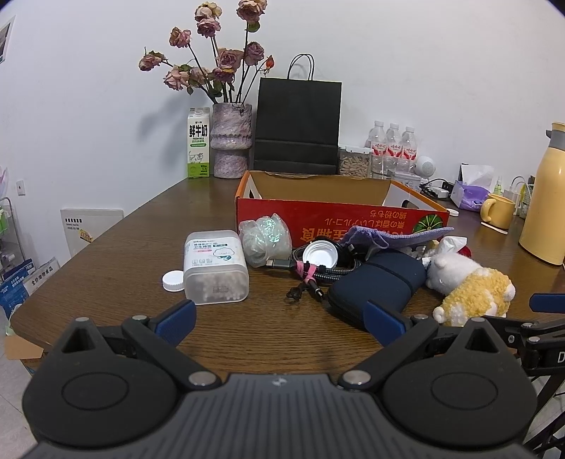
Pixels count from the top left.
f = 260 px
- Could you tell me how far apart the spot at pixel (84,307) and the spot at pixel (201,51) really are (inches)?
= 35.6
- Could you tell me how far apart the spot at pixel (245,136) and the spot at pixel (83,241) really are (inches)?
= 37.7
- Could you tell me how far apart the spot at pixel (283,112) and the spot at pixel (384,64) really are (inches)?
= 17.0
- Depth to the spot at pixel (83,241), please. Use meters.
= 1.026
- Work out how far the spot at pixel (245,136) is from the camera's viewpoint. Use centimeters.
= 76.4
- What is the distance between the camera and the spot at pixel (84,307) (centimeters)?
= 21.5
